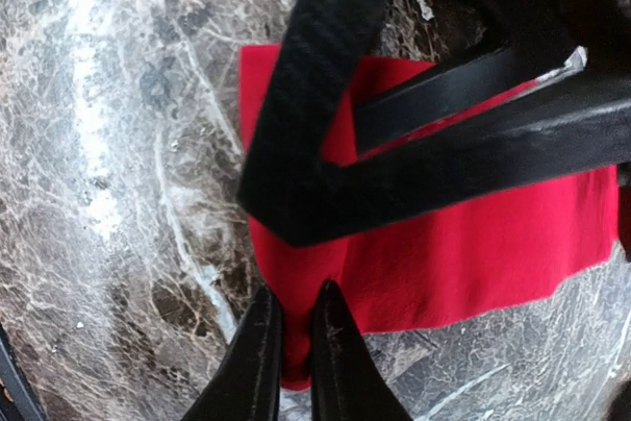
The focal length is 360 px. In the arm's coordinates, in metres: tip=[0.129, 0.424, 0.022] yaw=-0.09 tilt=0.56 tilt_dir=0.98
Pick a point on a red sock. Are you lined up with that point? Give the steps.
Red sock: pixel (459, 247)
Going straight down, the gripper lands at: (298, 302)
Error right in the image ~ 0.054 m
Error up in the image ~ 0.005 m
Image right, in the arm's axes = (cos(yaw), sin(yaw)) = (cos(-0.09), sin(-0.09)) = (0.996, -0.090)
Image up, in the arm's axes = (-sin(yaw), cos(yaw)) = (0.090, 0.996)
Move = error right * image right + error up * image up = 0.054 * (0.996, -0.090) + 0.005 * (0.090, 0.996) = (0.054, 0.000) m
Goal = tip + move = (0.129, 0.424) + (0.054, 0.000) = (0.183, 0.424) m
Distance to move = sqrt(0.054**2 + 0.000**2) = 0.054 m
Lined up (within 0.02 m)? 0.054 >= 0.02, so no
